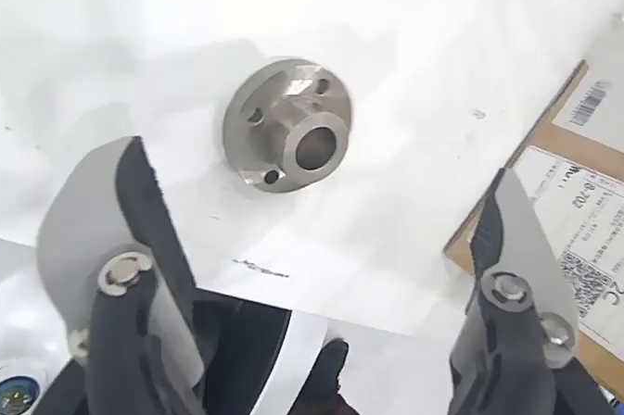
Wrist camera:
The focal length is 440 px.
Question: How far off is the metal flange from whoever took this picture? A rough figure will do.
Answer: 16 cm

Question: Looking at the picture, what's the actual width of the metal flange? A rough figure will do.
Answer: 5 cm

